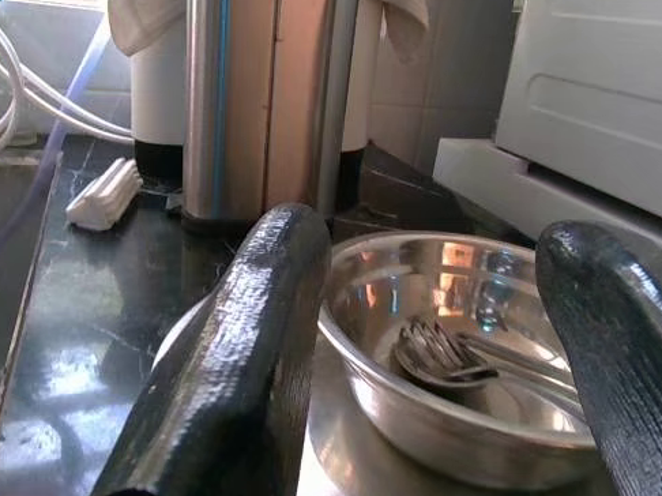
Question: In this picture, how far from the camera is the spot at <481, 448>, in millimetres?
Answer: 178 millimetres.

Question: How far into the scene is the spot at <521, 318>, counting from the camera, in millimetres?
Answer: 263 millimetres.

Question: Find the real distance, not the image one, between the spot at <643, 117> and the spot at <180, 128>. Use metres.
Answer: 0.366 metres.

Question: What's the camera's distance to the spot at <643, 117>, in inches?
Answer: 15.4 inches.

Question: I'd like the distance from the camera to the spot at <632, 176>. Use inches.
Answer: 15.9 inches.

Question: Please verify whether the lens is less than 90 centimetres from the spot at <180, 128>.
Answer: Yes.

